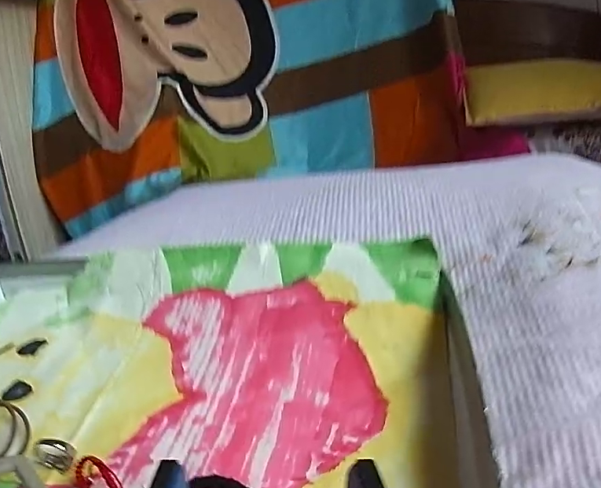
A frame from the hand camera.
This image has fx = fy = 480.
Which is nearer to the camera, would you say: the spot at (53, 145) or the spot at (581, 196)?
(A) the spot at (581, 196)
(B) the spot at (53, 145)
A
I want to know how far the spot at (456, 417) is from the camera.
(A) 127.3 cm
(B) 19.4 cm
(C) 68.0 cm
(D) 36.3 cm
B
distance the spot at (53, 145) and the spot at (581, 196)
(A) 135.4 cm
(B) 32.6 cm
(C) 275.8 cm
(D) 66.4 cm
A
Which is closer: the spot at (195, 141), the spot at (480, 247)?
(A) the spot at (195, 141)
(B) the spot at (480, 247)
B
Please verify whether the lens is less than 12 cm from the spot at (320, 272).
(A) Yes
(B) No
B
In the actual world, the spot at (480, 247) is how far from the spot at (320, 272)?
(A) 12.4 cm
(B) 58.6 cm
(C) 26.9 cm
A
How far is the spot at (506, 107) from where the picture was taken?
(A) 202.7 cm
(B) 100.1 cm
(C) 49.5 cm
B
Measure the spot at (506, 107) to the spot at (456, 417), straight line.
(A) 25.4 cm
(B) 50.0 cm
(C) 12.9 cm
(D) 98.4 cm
D
